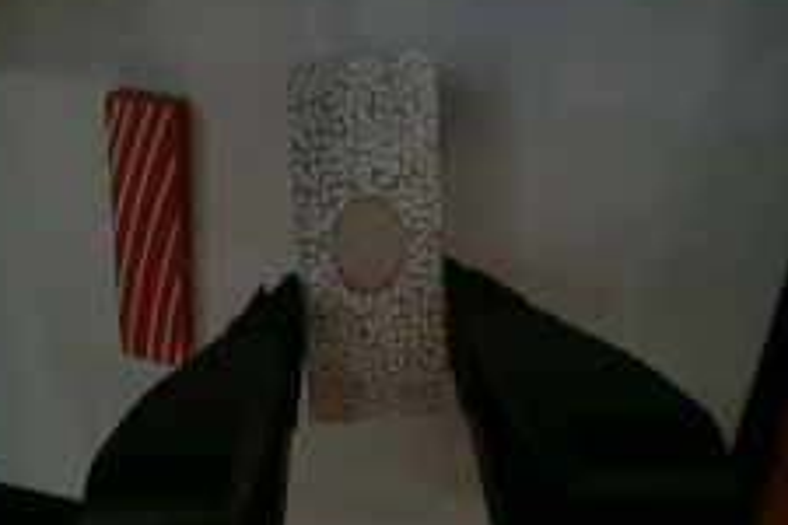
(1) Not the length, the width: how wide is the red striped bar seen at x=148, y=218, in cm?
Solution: It's about 2.8 centimetres across.
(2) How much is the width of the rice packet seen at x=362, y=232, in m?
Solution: I'd say 0.034 metres.
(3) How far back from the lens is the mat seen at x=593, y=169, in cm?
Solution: That's 17.1 centimetres.
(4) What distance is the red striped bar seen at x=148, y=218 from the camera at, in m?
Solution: Around 0.196 metres.
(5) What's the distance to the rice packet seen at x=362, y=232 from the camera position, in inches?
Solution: Estimated at 5.2 inches.
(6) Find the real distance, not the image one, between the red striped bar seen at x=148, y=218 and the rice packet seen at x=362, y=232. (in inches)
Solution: It comes to 3.8 inches.
